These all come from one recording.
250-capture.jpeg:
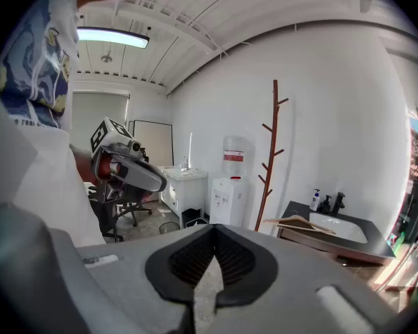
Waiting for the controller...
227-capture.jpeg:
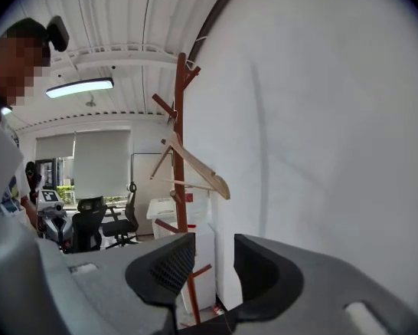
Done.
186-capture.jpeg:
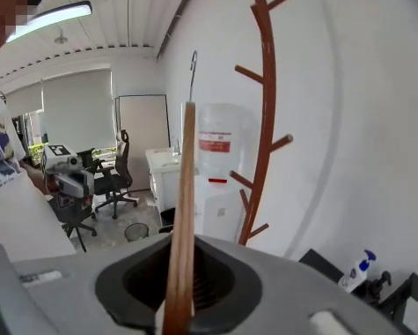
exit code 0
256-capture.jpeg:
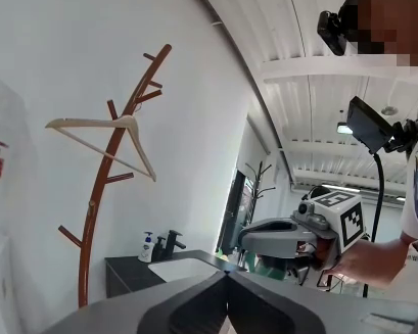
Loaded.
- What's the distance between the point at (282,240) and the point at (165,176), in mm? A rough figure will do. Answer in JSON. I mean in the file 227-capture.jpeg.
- {"estimate_mm": 2618}
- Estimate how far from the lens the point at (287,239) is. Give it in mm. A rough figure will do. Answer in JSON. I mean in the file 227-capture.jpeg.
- {"estimate_mm": 281}
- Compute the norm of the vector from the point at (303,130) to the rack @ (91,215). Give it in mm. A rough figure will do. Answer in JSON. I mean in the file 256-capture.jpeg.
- {"estimate_mm": 3085}
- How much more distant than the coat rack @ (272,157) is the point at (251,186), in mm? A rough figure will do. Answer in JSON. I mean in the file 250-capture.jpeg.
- {"estimate_mm": 432}
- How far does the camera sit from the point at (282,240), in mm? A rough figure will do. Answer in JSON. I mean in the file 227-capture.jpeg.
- {"estimate_mm": 298}
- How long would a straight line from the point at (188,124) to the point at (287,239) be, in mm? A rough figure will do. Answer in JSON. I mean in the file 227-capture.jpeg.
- {"estimate_mm": 1430}
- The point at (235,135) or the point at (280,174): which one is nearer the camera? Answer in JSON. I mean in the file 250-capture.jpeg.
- {"estimate": "point at (280,174)"}
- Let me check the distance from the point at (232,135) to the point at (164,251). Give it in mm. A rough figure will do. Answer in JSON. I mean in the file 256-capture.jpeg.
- {"estimate_mm": 1238}
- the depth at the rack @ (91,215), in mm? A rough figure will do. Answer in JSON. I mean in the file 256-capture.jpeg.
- {"estimate_mm": 398}
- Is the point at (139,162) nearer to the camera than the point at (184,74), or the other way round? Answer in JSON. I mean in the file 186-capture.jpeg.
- {"estimate": "point at (184,74)"}
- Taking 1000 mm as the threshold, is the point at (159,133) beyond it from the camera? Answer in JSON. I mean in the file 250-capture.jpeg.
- {"estimate": true}
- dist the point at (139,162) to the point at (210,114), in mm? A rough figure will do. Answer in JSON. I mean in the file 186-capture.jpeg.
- {"estimate_mm": 2082}
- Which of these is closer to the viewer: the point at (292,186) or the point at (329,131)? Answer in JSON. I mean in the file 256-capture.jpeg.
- {"estimate": "point at (329,131)"}
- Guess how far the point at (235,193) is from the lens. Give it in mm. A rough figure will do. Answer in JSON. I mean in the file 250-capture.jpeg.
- {"estimate_mm": 998}
